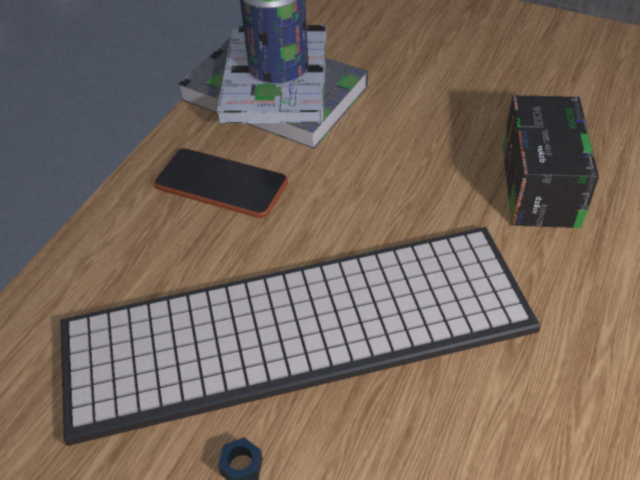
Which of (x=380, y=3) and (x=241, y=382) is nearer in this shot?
(x=241, y=382)

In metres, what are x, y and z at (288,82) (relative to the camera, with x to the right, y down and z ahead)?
(-0.038, -0.189, 0.894)

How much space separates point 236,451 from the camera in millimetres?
620

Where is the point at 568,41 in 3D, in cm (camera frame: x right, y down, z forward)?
(33.5, -26.8, 100.7)

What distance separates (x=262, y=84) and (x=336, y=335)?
35.7 centimetres

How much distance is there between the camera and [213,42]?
7.476ft

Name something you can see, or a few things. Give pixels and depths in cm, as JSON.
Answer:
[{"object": "nut", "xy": [237, 451], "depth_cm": 62.1}, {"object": "box", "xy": [548, 162], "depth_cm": 74.2}]

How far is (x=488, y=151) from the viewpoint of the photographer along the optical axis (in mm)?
867

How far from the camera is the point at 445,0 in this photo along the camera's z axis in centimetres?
108.5

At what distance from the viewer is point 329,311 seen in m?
0.704

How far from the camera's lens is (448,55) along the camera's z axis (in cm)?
99.5

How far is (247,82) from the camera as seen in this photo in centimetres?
90.0

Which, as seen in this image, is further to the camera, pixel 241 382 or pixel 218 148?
pixel 218 148

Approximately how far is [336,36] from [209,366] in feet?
1.812

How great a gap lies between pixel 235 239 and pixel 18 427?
276 mm

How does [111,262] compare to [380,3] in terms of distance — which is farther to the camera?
[380,3]

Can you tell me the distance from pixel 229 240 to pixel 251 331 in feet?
0.438

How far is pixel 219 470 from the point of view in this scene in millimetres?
609
